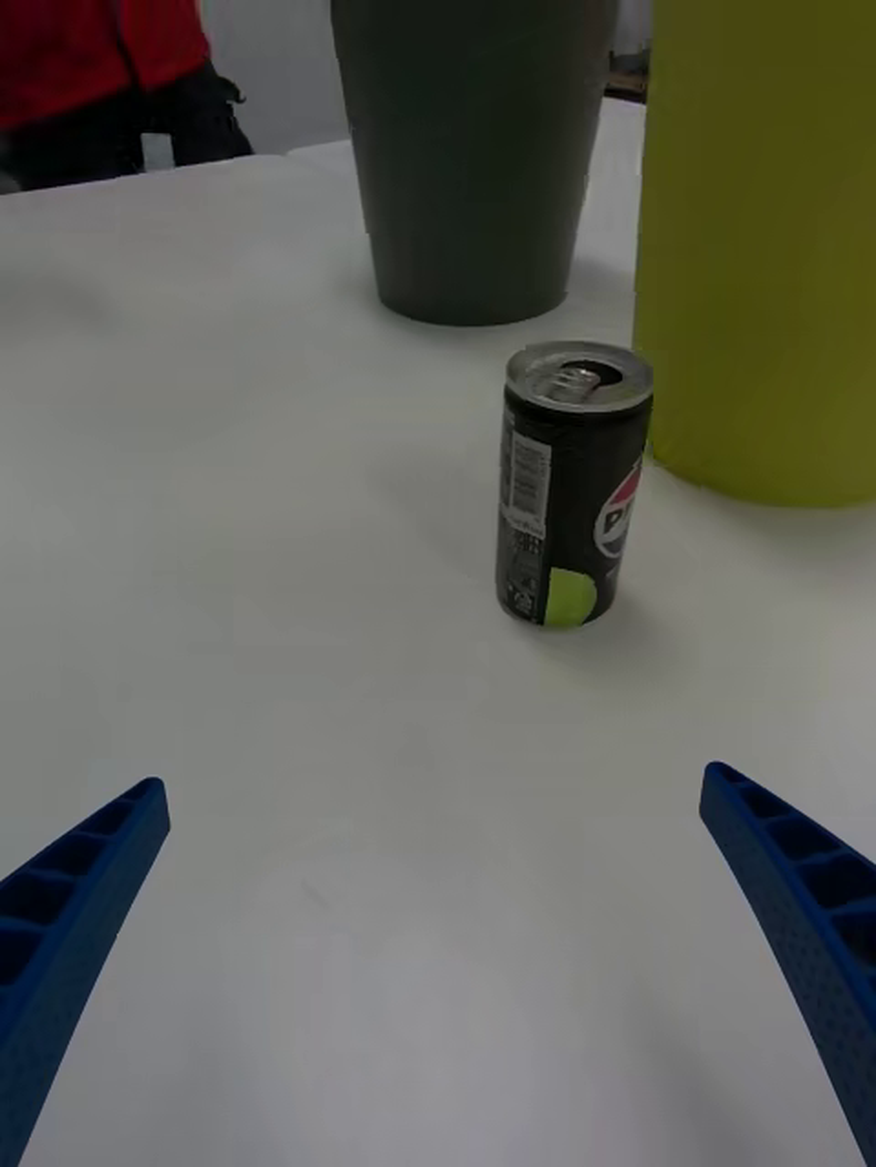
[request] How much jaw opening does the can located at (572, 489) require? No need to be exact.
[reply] 50 mm
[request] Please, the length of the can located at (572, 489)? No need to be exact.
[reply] 110 mm
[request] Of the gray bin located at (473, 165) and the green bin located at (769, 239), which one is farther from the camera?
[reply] the gray bin
